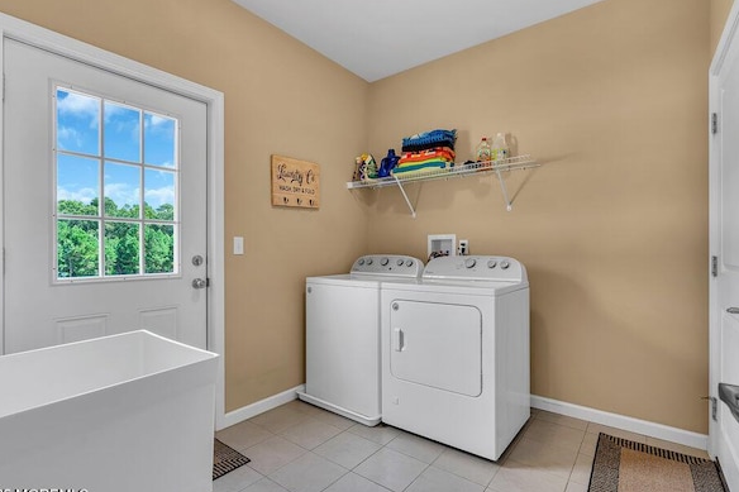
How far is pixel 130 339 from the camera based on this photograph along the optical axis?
1.09 meters

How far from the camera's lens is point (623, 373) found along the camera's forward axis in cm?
226

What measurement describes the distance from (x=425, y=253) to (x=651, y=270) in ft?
4.73

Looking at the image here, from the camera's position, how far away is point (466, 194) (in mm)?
2843

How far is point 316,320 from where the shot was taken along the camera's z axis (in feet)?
8.74

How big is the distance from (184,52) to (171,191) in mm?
786

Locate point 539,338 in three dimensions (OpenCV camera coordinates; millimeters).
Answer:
(1138, 620, 2543)

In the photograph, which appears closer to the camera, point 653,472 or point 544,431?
point 653,472

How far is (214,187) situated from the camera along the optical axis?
2257 millimetres

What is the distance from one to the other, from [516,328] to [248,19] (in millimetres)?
2545

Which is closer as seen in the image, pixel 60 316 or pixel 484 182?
pixel 60 316

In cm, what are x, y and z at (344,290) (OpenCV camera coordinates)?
(-16, 29, 249)

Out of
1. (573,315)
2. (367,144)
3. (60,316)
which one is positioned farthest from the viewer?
(367,144)

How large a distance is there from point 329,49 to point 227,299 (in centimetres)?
201

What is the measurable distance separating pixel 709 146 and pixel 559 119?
0.78m

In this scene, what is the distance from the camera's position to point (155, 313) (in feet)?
6.65

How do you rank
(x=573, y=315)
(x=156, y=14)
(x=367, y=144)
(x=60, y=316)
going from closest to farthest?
(x=60, y=316)
(x=156, y=14)
(x=573, y=315)
(x=367, y=144)

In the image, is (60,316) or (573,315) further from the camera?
(573,315)

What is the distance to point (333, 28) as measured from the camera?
2637 millimetres

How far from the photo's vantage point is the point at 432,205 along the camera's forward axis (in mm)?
3018

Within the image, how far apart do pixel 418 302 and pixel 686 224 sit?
1514 millimetres

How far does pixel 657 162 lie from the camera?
216cm

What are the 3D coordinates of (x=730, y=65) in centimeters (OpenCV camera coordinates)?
(153, -77, 162)
